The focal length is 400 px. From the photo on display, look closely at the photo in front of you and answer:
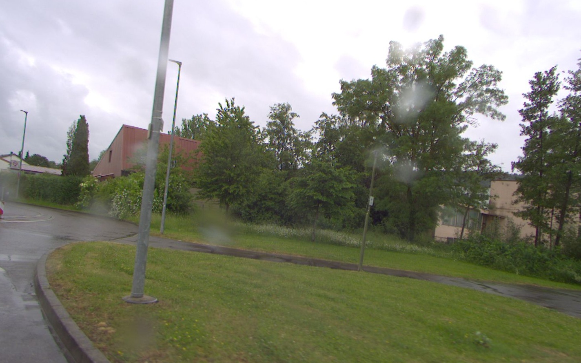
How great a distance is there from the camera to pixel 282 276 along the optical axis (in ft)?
32.9

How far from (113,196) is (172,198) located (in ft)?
13.9

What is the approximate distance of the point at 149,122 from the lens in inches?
213

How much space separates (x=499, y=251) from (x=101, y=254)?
21.1m

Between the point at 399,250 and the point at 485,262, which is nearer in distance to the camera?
the point at 485,262

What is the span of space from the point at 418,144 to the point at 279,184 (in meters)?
12.7

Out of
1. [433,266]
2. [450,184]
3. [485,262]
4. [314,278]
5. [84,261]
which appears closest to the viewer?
[84,261]

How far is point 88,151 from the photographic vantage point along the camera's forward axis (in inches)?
1382

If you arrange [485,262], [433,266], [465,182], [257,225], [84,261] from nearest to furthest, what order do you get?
[84,261] < [433,266] < [485,262] < [257,225] < [465,182]

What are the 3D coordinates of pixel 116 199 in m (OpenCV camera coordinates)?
(-12.40, 1.23, 28.39)

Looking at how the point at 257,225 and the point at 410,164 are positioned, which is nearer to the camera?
the point at 257,225

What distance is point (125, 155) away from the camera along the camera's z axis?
3740cm

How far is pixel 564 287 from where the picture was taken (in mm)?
18381

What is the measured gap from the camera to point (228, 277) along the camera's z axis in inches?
348

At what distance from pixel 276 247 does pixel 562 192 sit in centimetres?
1913

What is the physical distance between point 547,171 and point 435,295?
1897cm

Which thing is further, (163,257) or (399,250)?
(399,250)

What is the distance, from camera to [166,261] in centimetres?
968

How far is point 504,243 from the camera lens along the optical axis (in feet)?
76.0

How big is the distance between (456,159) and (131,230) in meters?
21.7

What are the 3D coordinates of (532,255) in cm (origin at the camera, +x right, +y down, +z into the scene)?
(1324, 388, 2197)

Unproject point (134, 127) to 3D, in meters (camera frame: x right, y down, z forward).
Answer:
(-14.92, -4.90, 38.67)

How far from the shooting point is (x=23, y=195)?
3783 cm
